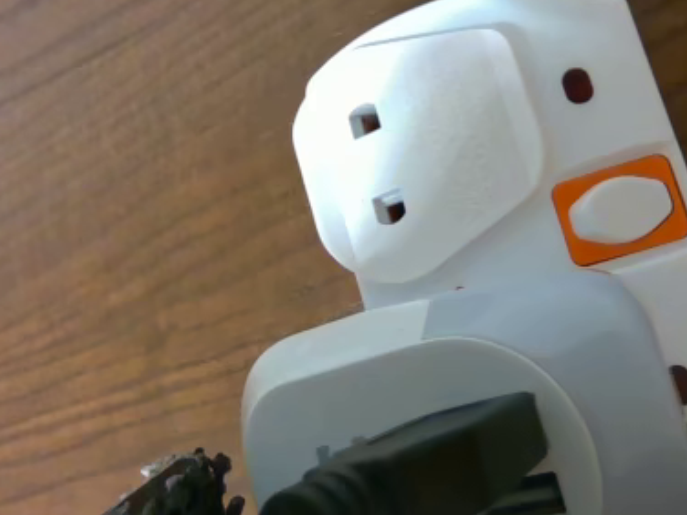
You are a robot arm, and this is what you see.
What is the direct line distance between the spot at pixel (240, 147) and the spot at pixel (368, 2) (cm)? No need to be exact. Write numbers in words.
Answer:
Five centimetres.
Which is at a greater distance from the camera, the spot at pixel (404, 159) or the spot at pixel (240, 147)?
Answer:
The spot at pixel (240, 147).
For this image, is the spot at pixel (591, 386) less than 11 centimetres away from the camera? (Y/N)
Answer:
Y.
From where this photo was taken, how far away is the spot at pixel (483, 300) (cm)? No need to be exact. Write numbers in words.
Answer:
Eight centimetres.
